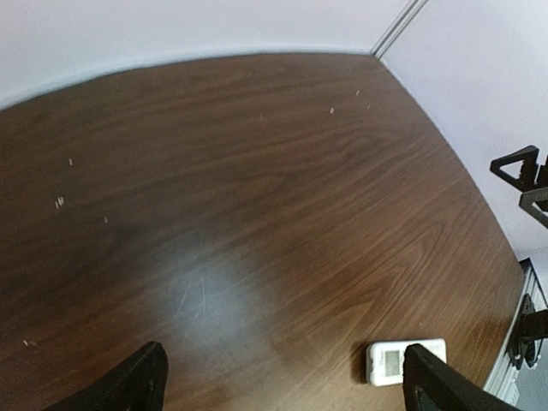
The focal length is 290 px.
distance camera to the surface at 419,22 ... 58.1 cm.
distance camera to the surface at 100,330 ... 20.5 cm.
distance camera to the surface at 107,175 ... 26.6 cm.
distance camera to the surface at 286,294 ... 29.1 cm.
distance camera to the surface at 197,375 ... 22.3 cm.
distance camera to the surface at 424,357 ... 7.8 cm.
